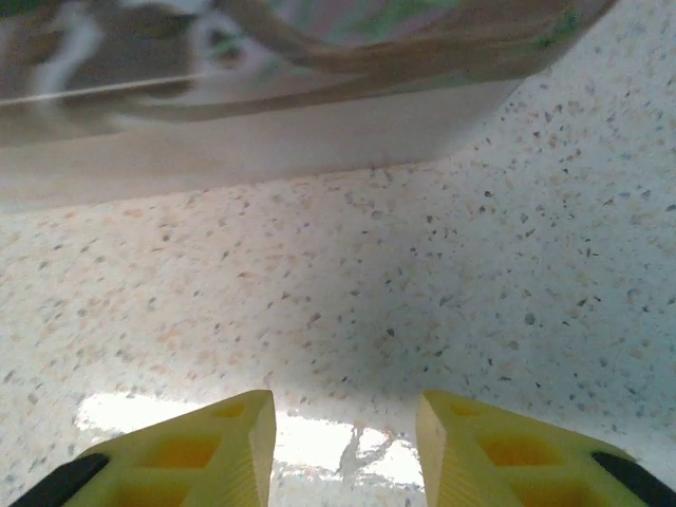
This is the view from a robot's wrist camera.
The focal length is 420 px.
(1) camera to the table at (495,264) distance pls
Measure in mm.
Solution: 139 mm.
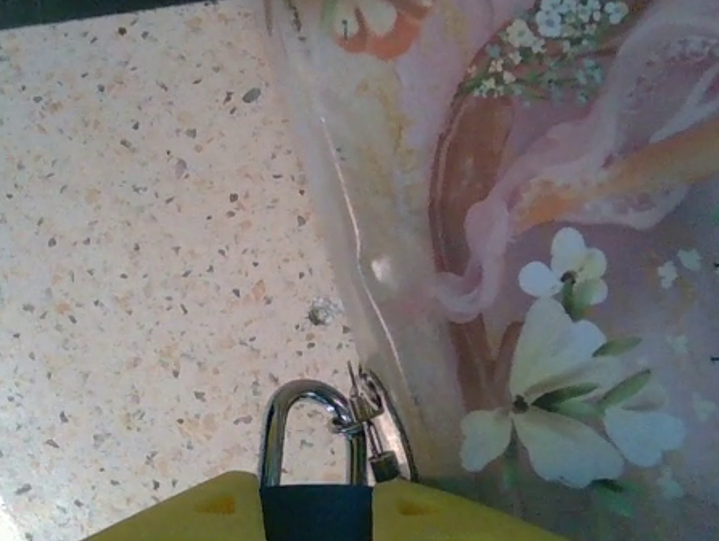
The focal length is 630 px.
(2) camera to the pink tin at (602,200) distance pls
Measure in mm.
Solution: 100 mm.
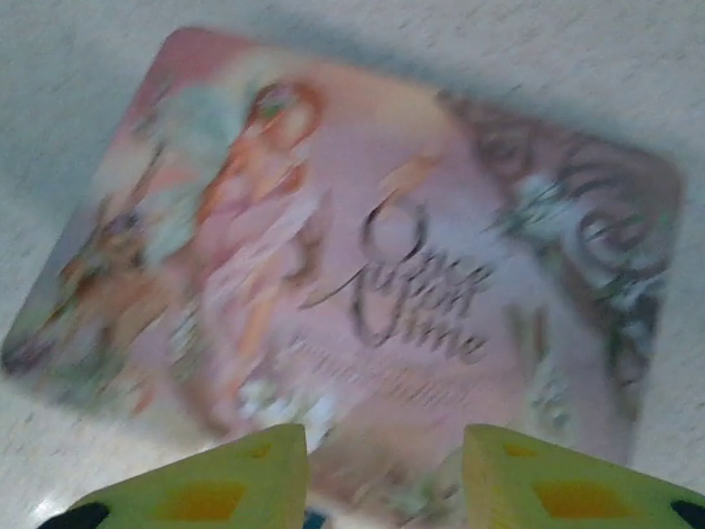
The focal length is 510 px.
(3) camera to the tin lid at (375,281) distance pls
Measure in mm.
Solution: 205 mm.
